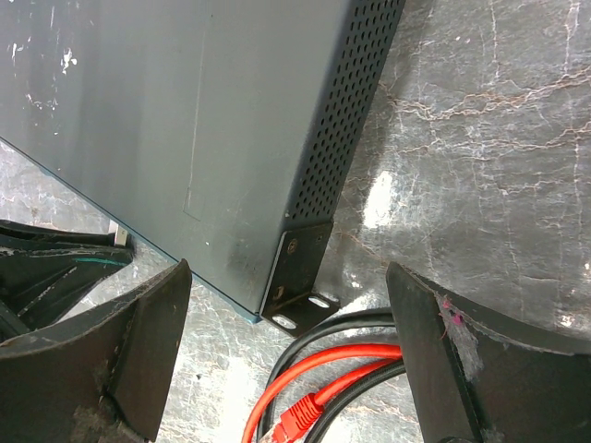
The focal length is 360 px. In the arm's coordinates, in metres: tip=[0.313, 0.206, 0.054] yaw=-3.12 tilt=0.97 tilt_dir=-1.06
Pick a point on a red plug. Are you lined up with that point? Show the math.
Red plug: pixel (298, 419)
Spot straight below the gripper: (335, 259)
Offset right in the image: about -0.014 m
Offset up in the image: about -0.083 m
Image right, in the arm's axes = (cos(yaw), sin(yaw)) = (cos(-3.12), sin(-3.12)) = (-1.000, -0.022)
Image up, in the arm's axes = (-sin(yaw), cos(yaw)) = (0.022, -1.000)
Move = offset right * image right + offset up * image up = -0.014 * (-1.000, -0.022) + (-0.083) * (0.022, -1.000) = (0.012, 0.083) m
Goal = tip + move = (0.313, 0.206) + (0.012, 0.083) = (0.325, 0.289) m
Length of the move = sqrt(0.012^2 + 0.083^2) = 0.084 m
Lined up (within 0.02 m)? 0.084 >= 0.02, so no
